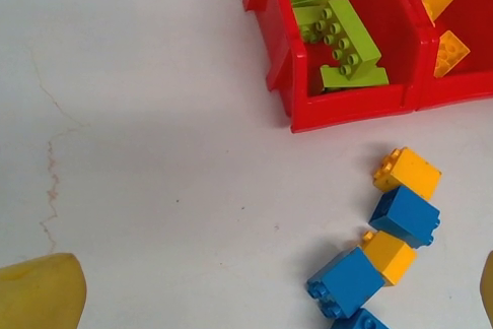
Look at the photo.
Is a small rightward camera yaw a good way to centre the yellow brick at pixel (404,168)?
yes
If a spotlight crossed the photo starting at the right edge, would it light the blue plastic brick at pixel (348,281) after or before lighting the centre?
before
